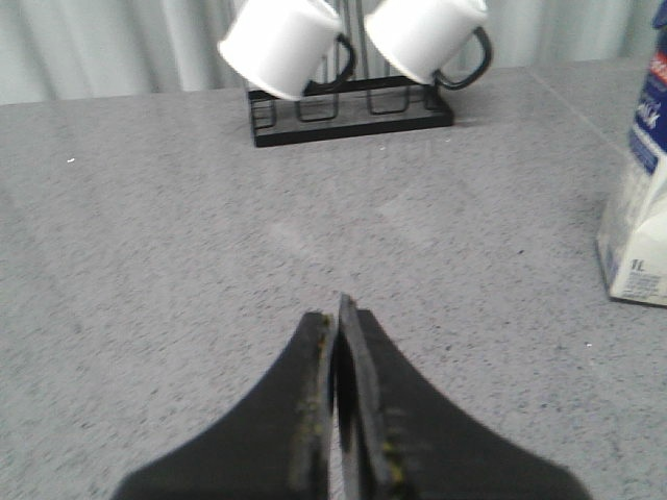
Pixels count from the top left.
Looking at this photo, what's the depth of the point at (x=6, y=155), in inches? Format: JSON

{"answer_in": 21.7}

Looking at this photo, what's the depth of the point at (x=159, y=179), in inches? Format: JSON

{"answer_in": 19.8}

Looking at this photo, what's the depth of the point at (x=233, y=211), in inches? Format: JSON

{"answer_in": 17.9}

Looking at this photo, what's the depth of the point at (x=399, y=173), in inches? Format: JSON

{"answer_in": 19.6}

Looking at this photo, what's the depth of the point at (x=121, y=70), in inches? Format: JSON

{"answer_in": 26.0}

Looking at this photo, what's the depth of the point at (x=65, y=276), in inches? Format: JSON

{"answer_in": 15.5}

